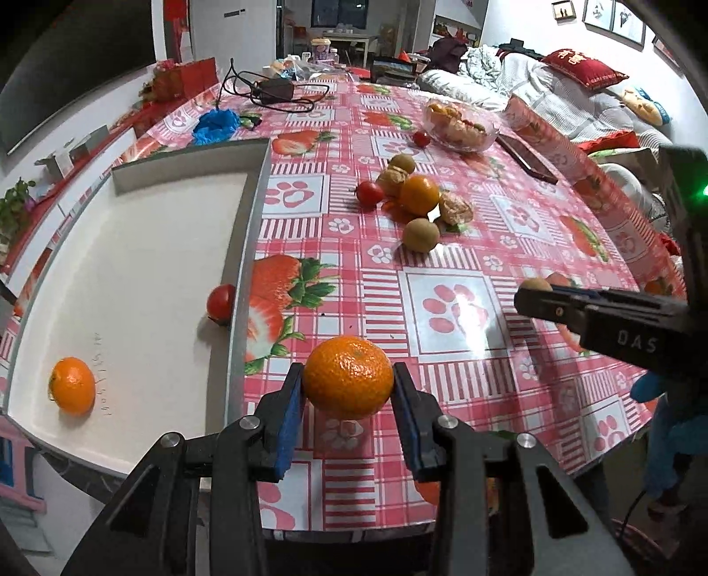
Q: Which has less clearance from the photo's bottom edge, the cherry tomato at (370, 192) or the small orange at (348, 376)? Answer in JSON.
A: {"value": "the small orange"}
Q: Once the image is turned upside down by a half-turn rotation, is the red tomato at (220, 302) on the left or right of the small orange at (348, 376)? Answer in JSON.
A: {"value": "right"}
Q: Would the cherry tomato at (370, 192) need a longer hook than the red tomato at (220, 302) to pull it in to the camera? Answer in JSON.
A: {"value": "yes"}
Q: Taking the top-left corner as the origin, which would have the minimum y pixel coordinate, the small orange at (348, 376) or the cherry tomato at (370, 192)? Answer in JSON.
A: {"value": "the cherry tomato"}
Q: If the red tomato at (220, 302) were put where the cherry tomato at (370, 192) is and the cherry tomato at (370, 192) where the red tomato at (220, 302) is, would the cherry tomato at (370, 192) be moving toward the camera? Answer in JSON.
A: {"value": "yes"}
